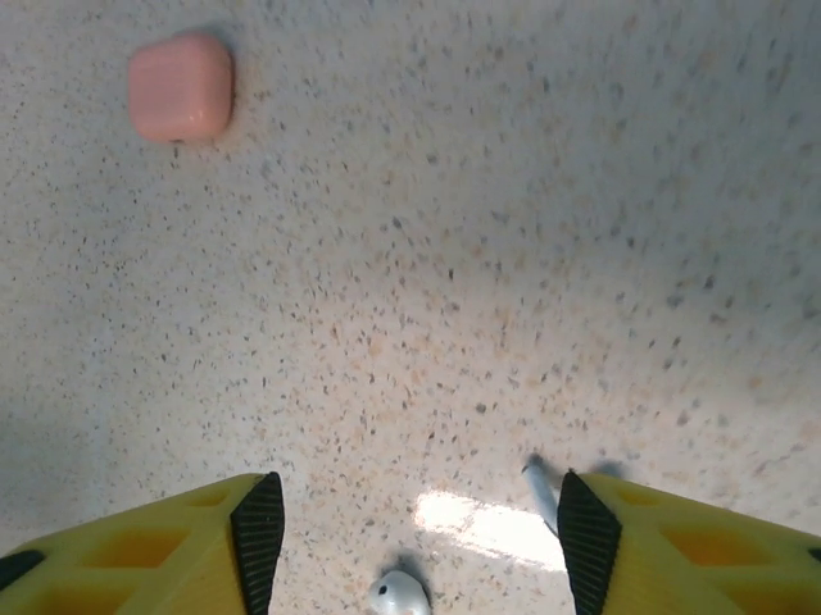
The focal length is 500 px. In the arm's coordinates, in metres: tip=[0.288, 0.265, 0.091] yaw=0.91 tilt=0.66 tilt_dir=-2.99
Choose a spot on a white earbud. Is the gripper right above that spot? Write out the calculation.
White earbud: pixel (398, 595)
Going straight down, the gripper lands at: (543, 412)
Offset right in the picture ≈ -0.050 m
Offset up in the picture ≈ -0.071 m
Picture right, in the arm's axes = (cos(yaw), sin(yaw)) = (cos(0.91), sin(0.91)) = (0.614, 0.790)
Picture up, in the arm's axes = (-sin(yaw), cos(yaw)) = (-0.790, 0.614)
Move = offset right × picture right + offset up × picture up = -0.050 × (0.614, 0.790) + (-0.071) × (-0.790, 0.614) = (0.025, -0.083) m
Target = tip + move = (0.288, 0.265) + (0.025, -0.083) = (0.313, 0.182) m
Length of the move = √(0.025² + (-0.083)²) = 0.087 m
Lined up (within 0.02 m)? 0.087 ≥ 0.02, so no
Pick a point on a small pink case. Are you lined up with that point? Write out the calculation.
Small pink case: pixel (181, 76)
Going straight down, the gripper lands at: (543, 412)
Offset right in the picture ≈ -0.148 m
Offset up in the picture ≈ 0.135 m
Picture right, in the arm's axes = (cos(yaw), sin(yaw)) = (cos(0.91), sin(0.91)) = (0.614, 0.790)
Picture up, in the arm's axes = (-sin(yaw), cos(yaw)) = (-0.790, 0.614)
Move = offset right × picture right + offset up × picture up = -0.148 × (0.614, 0.790) + 0.135 × (-0.790, 0.614) = (-0.198, -0.034) m
Target = tip + move = (0.288, 0.265) + (-0.198, -0.034) = (0.090, 0.231) m
Length of the move = √((-0.198)² + (-0.034)²) = 0.201 m
Lined up (within 0.02 m)? 0.201 ≥ 0.02, so no
